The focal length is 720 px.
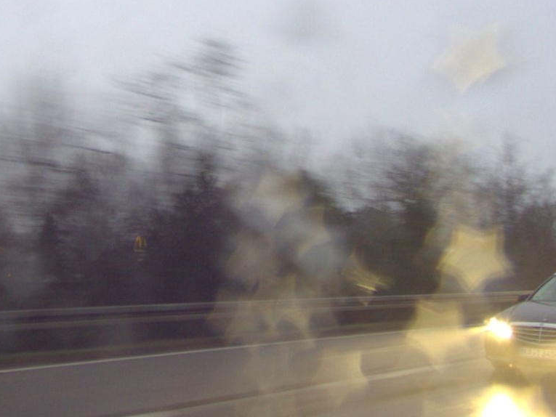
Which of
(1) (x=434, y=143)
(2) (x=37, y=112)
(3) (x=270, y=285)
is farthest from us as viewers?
(1) (x=434, y=143)

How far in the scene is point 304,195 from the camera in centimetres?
2281

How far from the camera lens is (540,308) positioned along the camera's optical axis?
10.2 metres

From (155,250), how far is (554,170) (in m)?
22.8

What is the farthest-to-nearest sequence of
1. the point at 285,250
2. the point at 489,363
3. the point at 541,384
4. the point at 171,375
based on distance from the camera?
1. the point at 285,250
2. the point at 489,363
3. the point at 541,384
4. the point at 171,375

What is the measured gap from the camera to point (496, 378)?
9822mm

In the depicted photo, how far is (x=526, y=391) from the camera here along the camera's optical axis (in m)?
8.97

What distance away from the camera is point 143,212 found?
58.9 feet

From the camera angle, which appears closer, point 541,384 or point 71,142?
point 541,384

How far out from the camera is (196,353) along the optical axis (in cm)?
1157

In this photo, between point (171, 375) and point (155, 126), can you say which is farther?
point (155, 126)

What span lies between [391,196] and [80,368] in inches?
775

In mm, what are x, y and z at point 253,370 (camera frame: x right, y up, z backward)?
(-345, -2110, -9743)

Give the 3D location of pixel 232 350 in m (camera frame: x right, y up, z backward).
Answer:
(-0.77, -2.28, -12.00)

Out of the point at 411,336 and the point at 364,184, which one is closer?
the point at 411,336

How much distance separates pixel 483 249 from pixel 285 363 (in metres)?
20.5

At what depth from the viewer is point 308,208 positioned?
73.7 ft

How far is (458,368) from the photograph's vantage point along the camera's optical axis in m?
10.7

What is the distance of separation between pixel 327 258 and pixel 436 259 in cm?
534

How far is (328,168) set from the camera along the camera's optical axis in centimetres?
2554

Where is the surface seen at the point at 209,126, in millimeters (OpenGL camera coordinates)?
(-1636, 1854, -17149)

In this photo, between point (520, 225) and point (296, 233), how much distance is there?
1486cm

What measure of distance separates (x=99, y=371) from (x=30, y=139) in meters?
8.78
